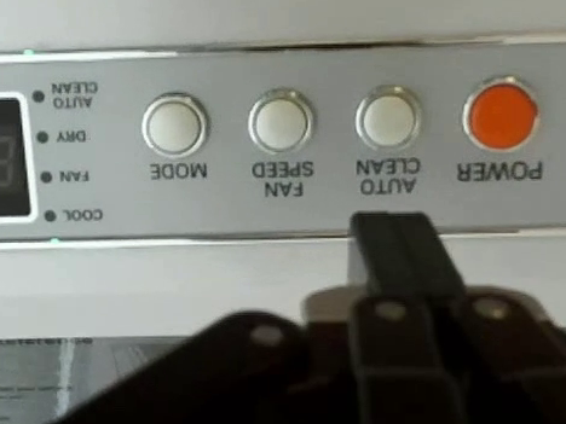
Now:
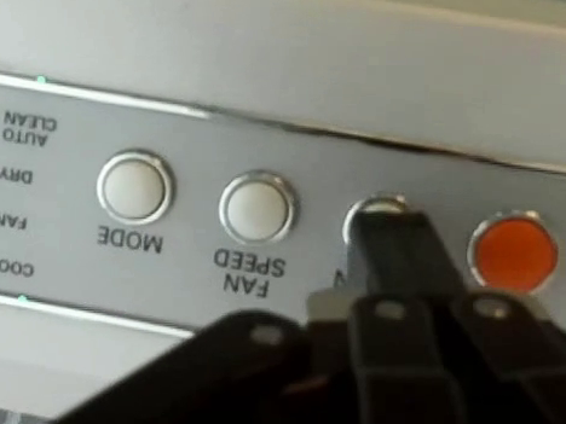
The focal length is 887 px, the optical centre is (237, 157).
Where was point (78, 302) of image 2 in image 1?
[145, 232]
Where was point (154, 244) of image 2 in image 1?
[199, 170]
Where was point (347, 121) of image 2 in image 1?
[341, 32]
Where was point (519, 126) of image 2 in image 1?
[484, 7]
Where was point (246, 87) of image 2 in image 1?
[250, 21]
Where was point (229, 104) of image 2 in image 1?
[239, 39]
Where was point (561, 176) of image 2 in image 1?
[528, 42]
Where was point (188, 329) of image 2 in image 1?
[241, 235]
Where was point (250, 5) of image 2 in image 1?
out of view
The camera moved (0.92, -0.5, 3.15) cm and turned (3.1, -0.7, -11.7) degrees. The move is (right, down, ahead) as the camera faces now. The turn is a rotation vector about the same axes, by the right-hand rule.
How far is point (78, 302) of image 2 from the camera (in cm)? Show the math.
In image 1: (145, 232)
Lens distortion: small
Corrected for the turn = (145, 232) rotated by (-3.1, 0.7, 11.7) degrees = (137, 261)
Shift in x = 137 - 78 = 59 px
Pixels from centre = 137 - 237 = -100 px
Depth = (focal length * move right - pixels from centre * move ahead) / shift = (887 * 0.92 - (-100) * 3.15) / 59 = (816.04 - (-315)) / 59 = 1131.04 / 59 = 19.2 cm
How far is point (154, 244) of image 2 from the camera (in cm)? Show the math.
In image 1: (199, 170)
Lens distortion: small
Corrected for the turn = (199, 170) rotated by (-3.1, 0.7, 11.7) degrees = (203, 211)
Shift in x = 203 - 154 = 49 px
Pixels from centre = 203 - 237 = -34 px
Depth = (focal length * move right - pixels from centre * move ahead) / shift = (887 * 0.92 - (-34) * 3.15) / 49 = (816.04 - (-107.1)) / 49 = 923.14 / 49 = 18.8 cm
